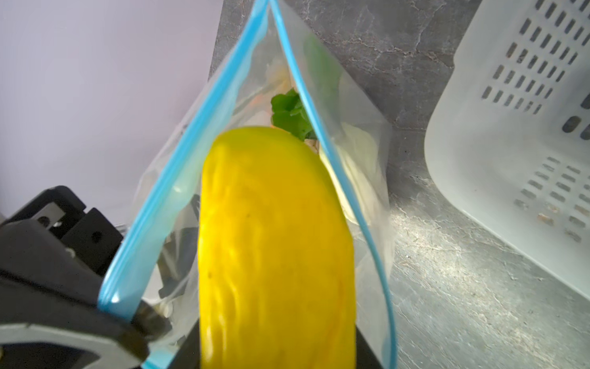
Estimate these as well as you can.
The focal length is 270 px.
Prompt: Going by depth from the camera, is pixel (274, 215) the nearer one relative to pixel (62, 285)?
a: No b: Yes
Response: b

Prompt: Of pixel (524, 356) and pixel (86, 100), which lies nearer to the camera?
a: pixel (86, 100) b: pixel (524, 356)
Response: b

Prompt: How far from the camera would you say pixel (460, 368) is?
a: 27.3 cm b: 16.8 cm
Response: a

